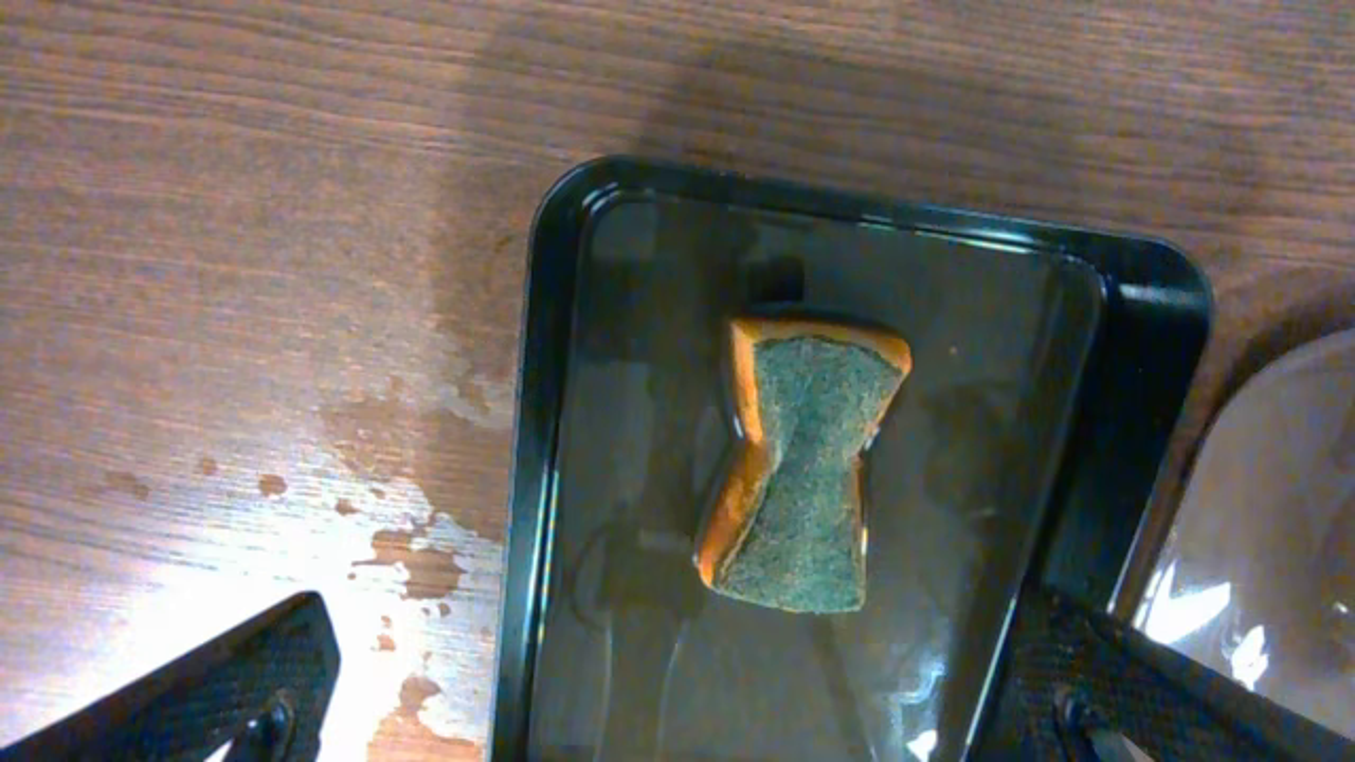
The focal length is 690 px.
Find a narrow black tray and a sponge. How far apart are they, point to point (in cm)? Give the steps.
Narrow black tray: pixel (1051, 316), depth ≈ 22.6 cm
Sponge: pixel (820, 371), depth ≈ 20.5 cm
Gap across the image ≈ 8.3 cm
Depth gap = 22.6 - 20.5 = 2.1 cm
Straight-line distance = sqrt(gap across the image^2 + depth gap^2) = sqrt(8.3^2 + 2.1^2) = 8.6 cm
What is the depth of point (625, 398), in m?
0.237
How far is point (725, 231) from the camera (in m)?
0.222
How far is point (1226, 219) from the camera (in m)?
0.219
